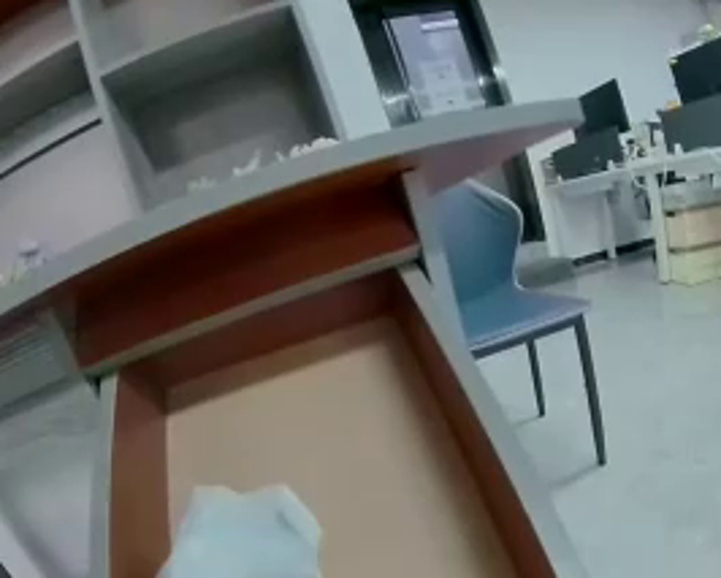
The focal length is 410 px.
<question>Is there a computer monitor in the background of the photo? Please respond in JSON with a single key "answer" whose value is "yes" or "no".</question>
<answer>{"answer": "yes"}</answer>
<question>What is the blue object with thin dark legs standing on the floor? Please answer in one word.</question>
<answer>Chair</answer>
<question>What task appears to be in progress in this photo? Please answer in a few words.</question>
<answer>Opening or closing a drawer</answer>
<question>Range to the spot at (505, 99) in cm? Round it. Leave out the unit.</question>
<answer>346</answer>
